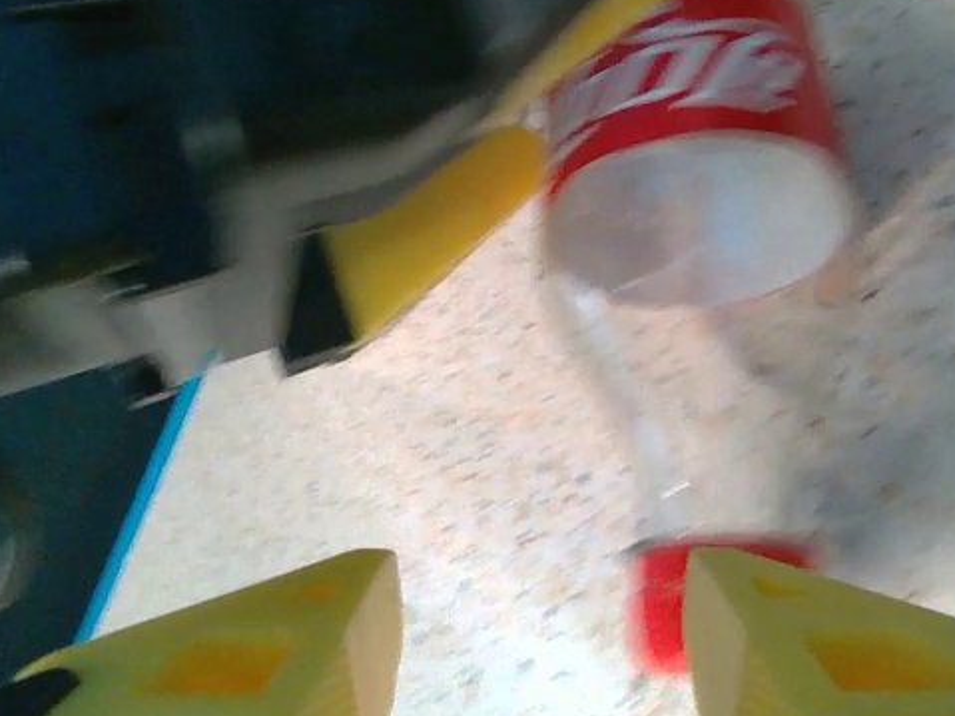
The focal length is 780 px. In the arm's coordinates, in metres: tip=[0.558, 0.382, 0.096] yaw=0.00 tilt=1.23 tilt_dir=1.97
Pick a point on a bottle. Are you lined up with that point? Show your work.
Bottle: pixel (722, 70)
Where the gripper would land if lowered vertically: (867, 656)
Offset right in the picture ≈ 0.025 m, ignoring height (the point only appears left of the landing spot because of the viewpoint)
Offset up in the picture ≈ 0.087 m
Picture right, in the arm's axes = (cos(yaw), sin(yaw)) = (cos(0.00), sin(0.00)) = (1.000, 0.000)
Picture up, in the arm's axes = (-sin(yaw), cos(yaw)) = (0.000, 1.000)
Move = offset right * picture right + offset up * picture up = 0.025 * (1.000, 0.000) + 0.087 * (0.000, 1.000) = (0.025, 0.087) m
New position = tip + move = (0.558, 0.382) + (0.025, 0.087) = (0.583, 0.469) m
Length of the move = sqrt(0.025^2 + 0.087^2) = 0.091 m
Lined up (within 0.02 m)? 0.091 >= 0.02, so no
